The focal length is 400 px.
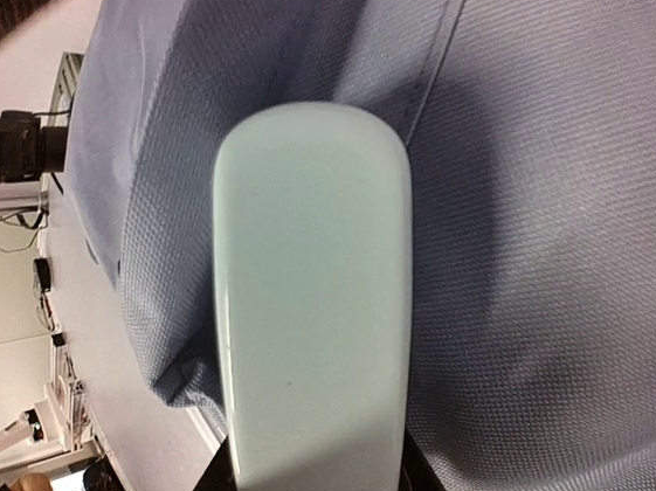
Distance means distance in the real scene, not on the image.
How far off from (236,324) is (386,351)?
0.078ft

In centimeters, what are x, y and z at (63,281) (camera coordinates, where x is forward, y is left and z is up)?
(64.0, 49.3, -6.9)

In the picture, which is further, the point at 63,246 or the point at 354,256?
the point at 63,246

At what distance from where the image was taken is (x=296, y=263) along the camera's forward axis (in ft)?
0.204

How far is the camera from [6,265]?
1254 mm

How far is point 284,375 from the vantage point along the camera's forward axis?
0.204 ft

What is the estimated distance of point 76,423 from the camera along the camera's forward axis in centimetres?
75.6

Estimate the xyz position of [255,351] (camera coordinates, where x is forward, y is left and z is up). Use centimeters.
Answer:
(6.1, 1.1, -1.7)

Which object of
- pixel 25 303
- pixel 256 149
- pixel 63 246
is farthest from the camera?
pixel 25 303

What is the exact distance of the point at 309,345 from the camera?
6.3 centimetres

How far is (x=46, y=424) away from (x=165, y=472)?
619mm

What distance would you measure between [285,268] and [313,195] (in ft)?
0.039

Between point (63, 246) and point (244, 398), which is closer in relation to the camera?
point (244, 398)

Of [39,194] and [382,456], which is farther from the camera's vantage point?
[39,194]

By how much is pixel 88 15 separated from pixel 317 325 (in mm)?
660

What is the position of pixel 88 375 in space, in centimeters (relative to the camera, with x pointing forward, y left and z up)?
(61.9, 43.5, -24.0)

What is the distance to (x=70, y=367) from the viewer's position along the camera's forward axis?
0.709 m

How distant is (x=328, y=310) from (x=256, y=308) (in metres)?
0.011

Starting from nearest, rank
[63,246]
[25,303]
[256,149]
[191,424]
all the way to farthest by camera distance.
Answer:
[256,149] → [191,424] → [63,246] → [25,303]

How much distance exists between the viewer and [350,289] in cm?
6.3

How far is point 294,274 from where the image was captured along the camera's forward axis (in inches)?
2.45

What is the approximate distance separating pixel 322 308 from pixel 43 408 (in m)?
1.118

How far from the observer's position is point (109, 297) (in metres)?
0.472
